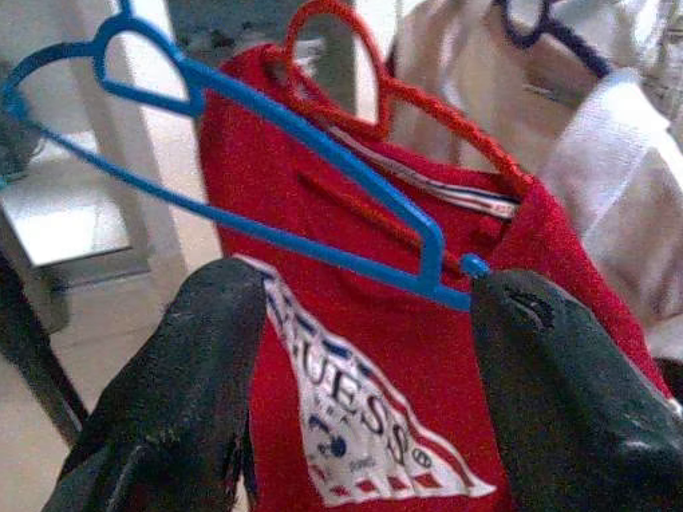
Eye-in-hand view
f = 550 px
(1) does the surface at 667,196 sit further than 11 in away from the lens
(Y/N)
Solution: N
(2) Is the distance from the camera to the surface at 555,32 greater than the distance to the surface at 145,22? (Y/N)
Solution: Y
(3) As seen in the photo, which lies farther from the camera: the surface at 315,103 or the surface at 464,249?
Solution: the surface at 315,103
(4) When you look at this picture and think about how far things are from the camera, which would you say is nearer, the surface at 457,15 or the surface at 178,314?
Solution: the surface at 178,314
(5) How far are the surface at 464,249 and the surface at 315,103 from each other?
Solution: about 4.6 in
